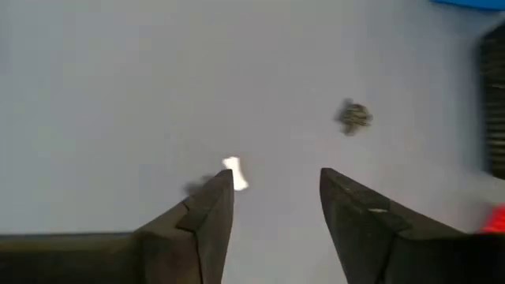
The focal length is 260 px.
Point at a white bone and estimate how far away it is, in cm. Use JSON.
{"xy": [230, 162], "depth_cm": 19.7}
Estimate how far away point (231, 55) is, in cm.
20.2
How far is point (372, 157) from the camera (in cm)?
21.8
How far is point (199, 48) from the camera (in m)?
0.198
